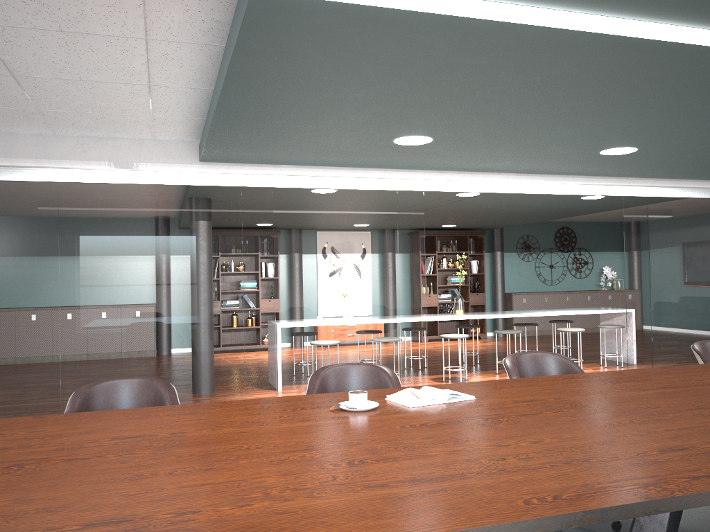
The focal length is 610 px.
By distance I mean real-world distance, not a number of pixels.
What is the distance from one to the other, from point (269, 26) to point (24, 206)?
2931 millimetres

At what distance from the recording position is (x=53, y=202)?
4289mm

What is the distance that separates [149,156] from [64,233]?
31.3 inches

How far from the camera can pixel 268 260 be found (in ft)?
15.5

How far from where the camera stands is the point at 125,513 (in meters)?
1.21

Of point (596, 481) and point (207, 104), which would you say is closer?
point (596, 481)

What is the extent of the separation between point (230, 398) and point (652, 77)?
3.47 m

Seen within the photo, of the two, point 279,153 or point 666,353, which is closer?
point 279,153

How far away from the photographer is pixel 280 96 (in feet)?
9.59

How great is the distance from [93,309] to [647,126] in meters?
3.83

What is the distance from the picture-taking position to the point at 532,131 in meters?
3.73

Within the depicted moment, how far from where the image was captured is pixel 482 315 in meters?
7.16

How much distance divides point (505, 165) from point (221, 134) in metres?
2.33

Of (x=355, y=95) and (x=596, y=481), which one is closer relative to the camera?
(x=596, y=481)

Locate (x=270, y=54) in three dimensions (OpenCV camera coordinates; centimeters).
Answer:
(-33, -82, 237)

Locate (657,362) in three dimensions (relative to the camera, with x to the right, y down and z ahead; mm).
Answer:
(2858, 913, 5806)

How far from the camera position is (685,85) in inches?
113

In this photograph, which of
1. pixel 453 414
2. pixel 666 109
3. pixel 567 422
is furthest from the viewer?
pixel 666 109

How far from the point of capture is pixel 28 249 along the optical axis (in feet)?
13.9

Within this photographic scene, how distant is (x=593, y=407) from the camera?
2.08m

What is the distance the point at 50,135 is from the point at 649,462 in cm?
414

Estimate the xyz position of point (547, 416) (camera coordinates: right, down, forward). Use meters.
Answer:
(0.61, 0.48, 1.96)

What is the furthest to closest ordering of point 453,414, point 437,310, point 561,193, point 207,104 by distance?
point 437,310 > point 561,193 > point 207,104 > point 453,414
